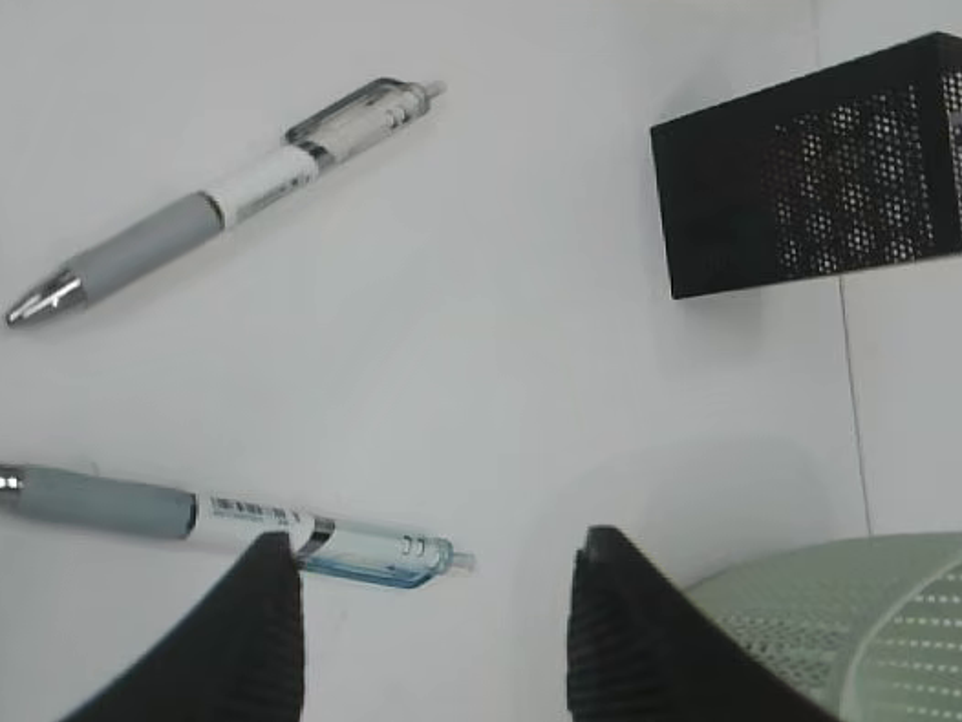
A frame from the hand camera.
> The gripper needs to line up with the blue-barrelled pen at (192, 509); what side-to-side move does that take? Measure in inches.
2.2 in left.
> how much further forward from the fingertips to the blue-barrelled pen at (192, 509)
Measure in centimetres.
8.3 cm.
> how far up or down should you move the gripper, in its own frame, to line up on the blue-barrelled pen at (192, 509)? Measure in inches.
1.8 in down.
